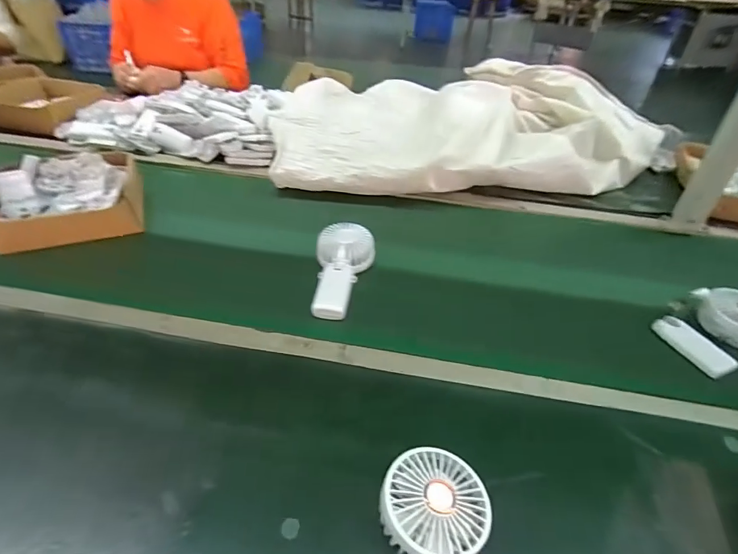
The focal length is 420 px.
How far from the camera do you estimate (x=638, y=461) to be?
1.356ft

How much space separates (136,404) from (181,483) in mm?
108

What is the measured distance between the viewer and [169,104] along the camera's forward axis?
0.942 metres

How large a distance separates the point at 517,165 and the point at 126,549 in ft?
2.530

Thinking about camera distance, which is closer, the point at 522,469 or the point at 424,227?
the point at 522,469

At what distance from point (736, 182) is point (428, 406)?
0.748 meters

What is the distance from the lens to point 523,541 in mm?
389

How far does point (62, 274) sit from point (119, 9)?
0.968 meters

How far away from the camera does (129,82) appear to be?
1.166 metres

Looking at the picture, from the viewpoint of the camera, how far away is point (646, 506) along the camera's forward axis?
391 mm

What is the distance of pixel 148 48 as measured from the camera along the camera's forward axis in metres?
1.242

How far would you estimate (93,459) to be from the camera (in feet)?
1.350

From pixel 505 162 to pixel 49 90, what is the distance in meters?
1.145

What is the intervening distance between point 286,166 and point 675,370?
0.710 m

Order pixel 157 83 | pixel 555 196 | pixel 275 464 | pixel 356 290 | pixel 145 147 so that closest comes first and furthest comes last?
pixel 275 464 < pixel 356 290 < pixel 555 196 < pixel 145 147 < pixel 157 83

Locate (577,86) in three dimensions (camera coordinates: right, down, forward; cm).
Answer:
(42.0, -38.3, 83.9)

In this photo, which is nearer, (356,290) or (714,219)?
(356,290)

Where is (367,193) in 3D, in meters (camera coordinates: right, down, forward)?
(-0.004, -0.157, 0.783)

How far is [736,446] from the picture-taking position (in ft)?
1.412

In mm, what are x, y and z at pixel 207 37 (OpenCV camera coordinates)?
(-478, -706, 1233)

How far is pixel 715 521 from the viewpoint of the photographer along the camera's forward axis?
0.379 m

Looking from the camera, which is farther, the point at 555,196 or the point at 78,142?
the point at 78,142

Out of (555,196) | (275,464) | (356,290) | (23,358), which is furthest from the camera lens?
(555,196)
